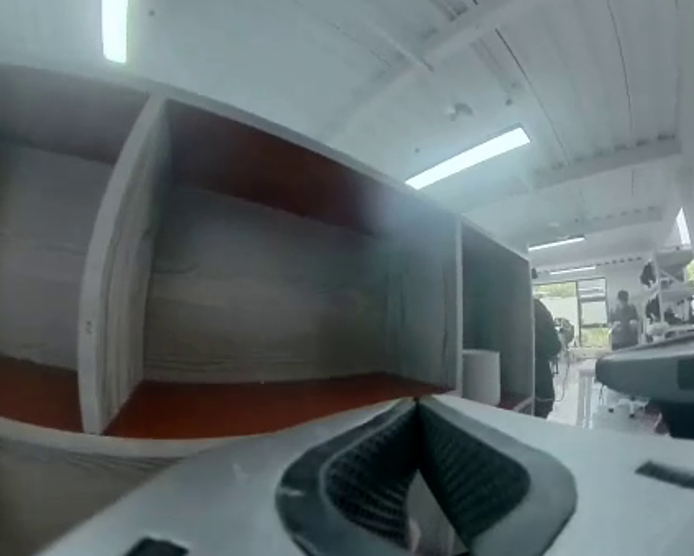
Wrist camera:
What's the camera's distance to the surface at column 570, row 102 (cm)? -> It's roughly 122.1 cm from the lens.
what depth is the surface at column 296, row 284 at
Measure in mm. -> Depth: 309 mm.
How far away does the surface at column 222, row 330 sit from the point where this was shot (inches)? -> Roughly 10.3 in from the viewpoint.
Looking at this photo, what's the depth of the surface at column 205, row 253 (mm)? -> About 261 mm from the camera.
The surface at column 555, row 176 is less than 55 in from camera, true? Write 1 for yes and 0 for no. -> 0
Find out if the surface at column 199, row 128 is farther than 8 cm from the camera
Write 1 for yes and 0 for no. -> 1
